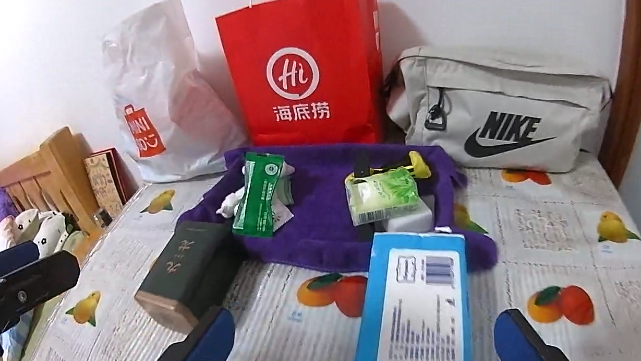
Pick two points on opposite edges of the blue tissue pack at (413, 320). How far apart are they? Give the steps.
Actual span ≈ 8.6 cm
Opposite edges: (361, 320), (469, 320)
Span in pixels = 469 - 361 = 108 px
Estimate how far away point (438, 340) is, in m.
0.23
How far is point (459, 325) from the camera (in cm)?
23.3
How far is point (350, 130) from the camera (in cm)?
48.9
